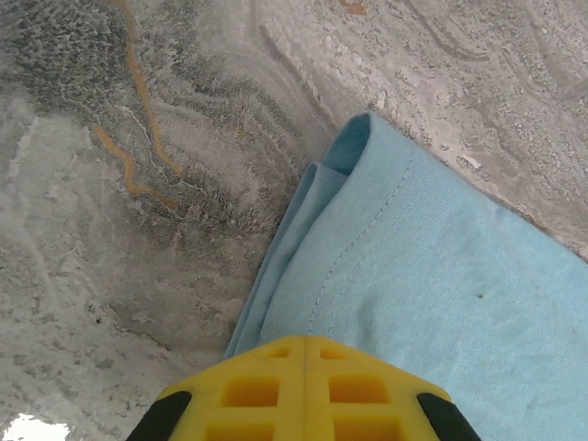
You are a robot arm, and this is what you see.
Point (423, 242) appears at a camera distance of 110 mm.
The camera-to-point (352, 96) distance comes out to 114 mm.
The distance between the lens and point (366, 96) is 115 mm.
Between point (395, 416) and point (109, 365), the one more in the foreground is point (395, 416).
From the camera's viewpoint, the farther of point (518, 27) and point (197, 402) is point (518, 27).
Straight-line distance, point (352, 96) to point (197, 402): 94 mm.
